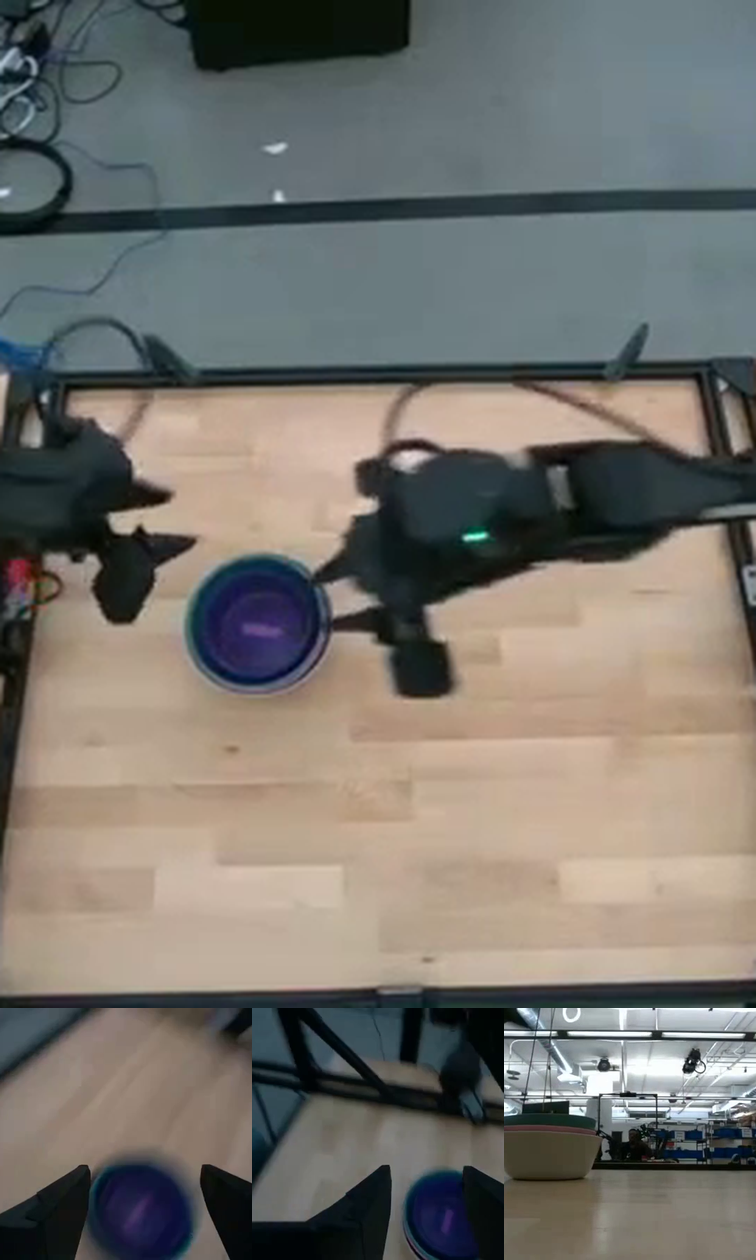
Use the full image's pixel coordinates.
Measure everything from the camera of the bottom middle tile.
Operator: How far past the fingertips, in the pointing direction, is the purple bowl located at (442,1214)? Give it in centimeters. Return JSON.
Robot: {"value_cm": 21.0}
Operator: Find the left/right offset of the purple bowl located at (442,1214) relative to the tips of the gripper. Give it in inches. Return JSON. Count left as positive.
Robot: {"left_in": -2.2}
